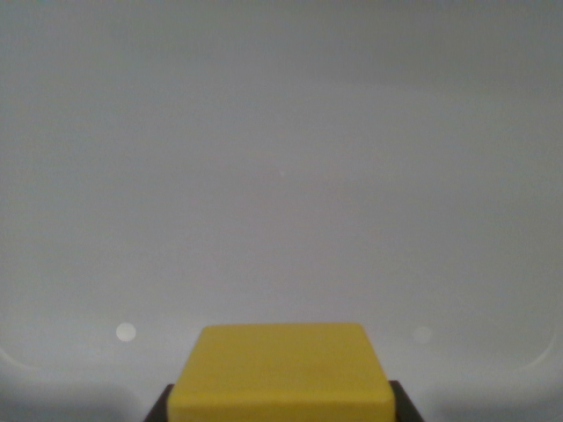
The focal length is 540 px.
The scene depth at point (x=46, y=191) is 434 millimetres.
The distance from the camera to point (x=9, y=303) is 443 millimetres.
The picture puts point (x=355, y=257) at a depth of 443 millimetres.
In camera coordinates, point (x=453, y=33) has a depth of 424 millimetres.
From the lens, point (x=104, y=108) is about 427 millimetres away.
From point (x=46, y=191) to point (x=453, y=33) it is 345 millimetres.
From the lens, point (x=103, y=384) is about 451 millimetres away.
